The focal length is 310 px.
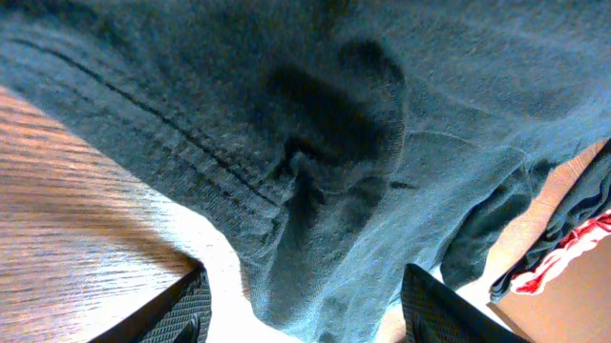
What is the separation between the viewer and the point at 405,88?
85 millimetres

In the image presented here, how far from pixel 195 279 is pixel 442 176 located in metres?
0.104

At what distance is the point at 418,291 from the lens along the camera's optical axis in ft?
0.264

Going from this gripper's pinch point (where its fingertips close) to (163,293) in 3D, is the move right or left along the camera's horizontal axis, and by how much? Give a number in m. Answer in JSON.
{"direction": "left", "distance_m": 0.033}

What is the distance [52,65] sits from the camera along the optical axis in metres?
0.047

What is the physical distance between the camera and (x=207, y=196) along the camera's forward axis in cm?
7.5

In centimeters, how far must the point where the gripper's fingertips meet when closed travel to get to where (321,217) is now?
2.1

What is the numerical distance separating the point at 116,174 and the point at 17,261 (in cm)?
2.7

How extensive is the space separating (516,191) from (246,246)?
181 millimetres

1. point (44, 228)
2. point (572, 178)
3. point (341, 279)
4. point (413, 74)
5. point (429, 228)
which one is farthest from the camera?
point (572, 178)

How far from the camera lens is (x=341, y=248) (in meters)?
0.106

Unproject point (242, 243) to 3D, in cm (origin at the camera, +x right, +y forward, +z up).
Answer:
(-1.9, 9.1, -2.1)

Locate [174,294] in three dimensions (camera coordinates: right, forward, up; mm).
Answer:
(-32, 74, -30)

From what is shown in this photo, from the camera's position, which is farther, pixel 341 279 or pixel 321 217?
pixel 341 279

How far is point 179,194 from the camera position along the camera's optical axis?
0.071 meters

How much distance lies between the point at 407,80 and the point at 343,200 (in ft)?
0.127

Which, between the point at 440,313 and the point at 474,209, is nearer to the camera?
the point at 440,313

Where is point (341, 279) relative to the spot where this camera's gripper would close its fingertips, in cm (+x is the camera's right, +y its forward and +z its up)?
(1.7, 5.2, -1.8)

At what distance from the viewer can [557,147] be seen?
0.723ft

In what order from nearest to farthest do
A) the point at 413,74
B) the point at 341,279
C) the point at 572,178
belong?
the point at 413,74 → the point at 341,279 → the point at 572,178

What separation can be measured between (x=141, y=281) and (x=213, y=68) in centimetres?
6.2

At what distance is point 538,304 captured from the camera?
27.39 inches

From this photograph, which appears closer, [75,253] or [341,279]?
[75,253]

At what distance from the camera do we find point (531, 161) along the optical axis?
199 millimetres

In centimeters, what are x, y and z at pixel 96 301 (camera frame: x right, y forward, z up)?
(-5.5, 8.0, -3.4)

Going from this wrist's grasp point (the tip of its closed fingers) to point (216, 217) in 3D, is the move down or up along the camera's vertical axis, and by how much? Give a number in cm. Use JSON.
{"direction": "up", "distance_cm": 2.2}

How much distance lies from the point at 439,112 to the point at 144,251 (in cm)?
9.8
